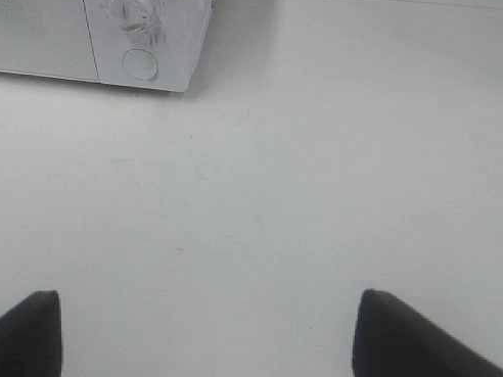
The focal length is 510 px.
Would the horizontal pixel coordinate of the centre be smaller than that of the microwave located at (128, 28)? No
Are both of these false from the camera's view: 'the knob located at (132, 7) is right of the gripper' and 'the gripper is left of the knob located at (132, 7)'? Yes
